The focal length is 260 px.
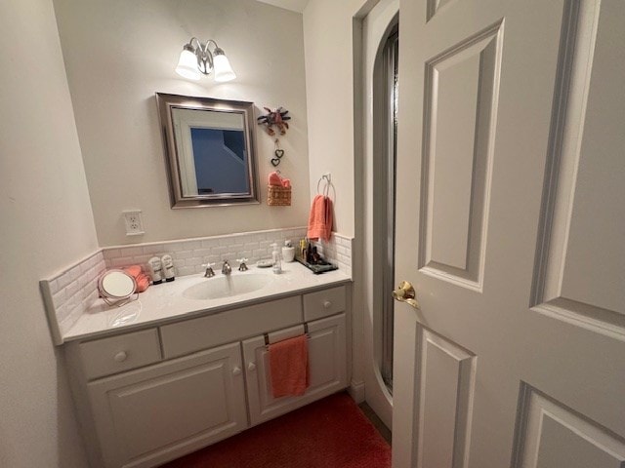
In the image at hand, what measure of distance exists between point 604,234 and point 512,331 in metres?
0.26

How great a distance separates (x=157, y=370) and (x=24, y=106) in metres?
1.14

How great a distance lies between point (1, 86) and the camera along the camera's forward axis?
0.84 m

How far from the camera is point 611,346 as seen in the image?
0.43m

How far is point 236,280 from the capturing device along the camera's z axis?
1586 millimetres

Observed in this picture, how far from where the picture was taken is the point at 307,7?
5.27 ft

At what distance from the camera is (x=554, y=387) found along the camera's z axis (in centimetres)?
51

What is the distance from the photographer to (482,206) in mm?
606

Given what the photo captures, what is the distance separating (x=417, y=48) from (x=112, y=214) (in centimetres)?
160

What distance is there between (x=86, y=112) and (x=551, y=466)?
211cm

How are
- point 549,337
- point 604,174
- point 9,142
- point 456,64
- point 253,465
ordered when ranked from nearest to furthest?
point 604,174
point 549,337
point 456,64
point 9,142
point 253,465

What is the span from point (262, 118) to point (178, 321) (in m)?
1.27

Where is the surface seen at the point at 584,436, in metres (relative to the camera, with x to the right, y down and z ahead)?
(0.51, 0.38, 0.48)

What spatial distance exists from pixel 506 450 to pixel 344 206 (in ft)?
3.76

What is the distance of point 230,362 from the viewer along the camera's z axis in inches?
49.4

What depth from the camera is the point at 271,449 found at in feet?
4.34

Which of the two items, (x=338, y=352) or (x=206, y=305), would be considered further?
(x=338, y=352)

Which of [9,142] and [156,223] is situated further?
[156,223]

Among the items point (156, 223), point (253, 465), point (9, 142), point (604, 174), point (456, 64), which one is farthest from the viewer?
point (156, 223)

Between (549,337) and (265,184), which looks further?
(265,184)

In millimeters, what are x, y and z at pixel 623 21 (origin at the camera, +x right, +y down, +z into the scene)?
(461, -315, 381)

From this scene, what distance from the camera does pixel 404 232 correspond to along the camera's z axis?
0.84 meters

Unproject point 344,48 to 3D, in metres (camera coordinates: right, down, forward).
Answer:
(0.16, -0.96, 1.32)
